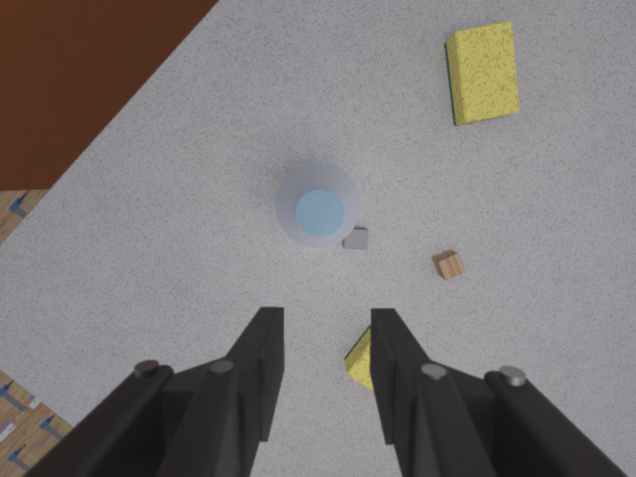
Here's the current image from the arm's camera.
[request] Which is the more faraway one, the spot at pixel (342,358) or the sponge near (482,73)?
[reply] the spot at pixel (342,358)
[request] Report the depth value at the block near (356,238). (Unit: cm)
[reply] It's roughly 40.6 cm from the lens.
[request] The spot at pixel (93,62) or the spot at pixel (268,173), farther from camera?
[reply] The spot at pixel (93,62), I'd say.
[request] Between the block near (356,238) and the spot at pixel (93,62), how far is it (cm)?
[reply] It comes to 59.7 cm.
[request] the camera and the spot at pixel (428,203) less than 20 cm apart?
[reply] nope
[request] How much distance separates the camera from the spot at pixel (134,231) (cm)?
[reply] Estimated at 42.2 cm.
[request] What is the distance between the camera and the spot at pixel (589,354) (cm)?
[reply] Around 46.3 cm.
